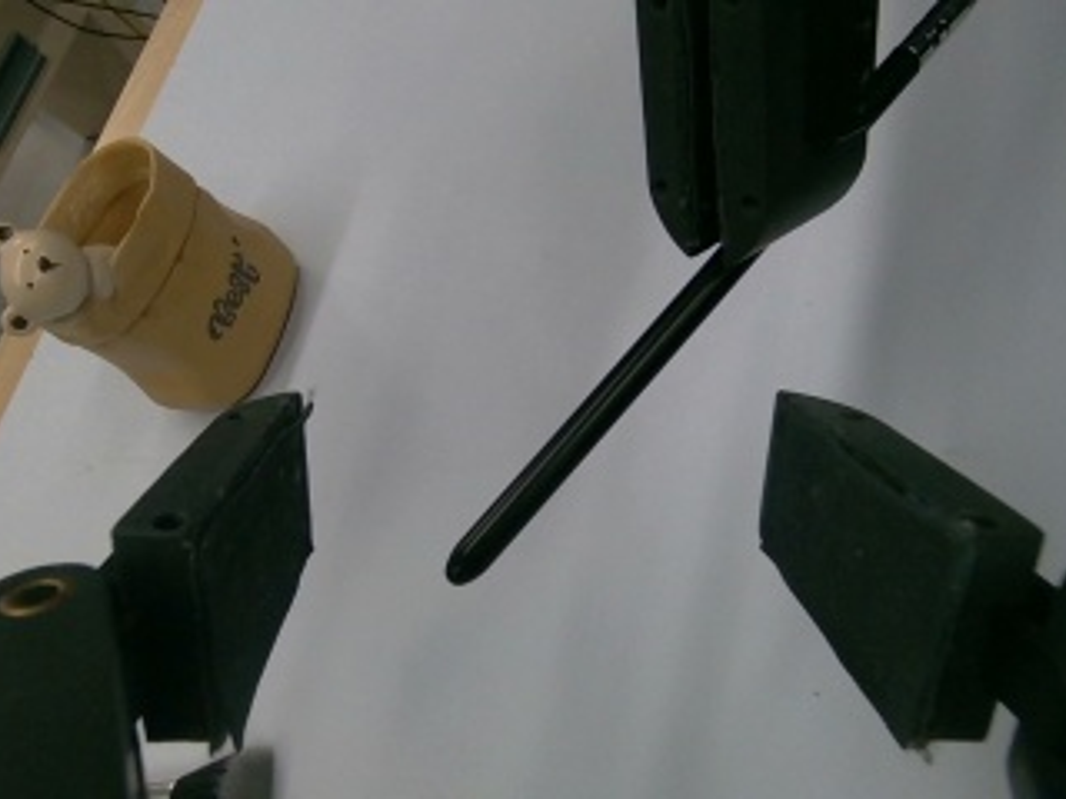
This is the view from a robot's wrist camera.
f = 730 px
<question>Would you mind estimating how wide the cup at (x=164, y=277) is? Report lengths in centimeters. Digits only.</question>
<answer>9.8</answer>
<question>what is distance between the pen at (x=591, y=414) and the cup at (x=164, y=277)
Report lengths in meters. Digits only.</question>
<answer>0.191</answer>
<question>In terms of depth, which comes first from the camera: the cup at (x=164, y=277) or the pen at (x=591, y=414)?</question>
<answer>pen</answer>
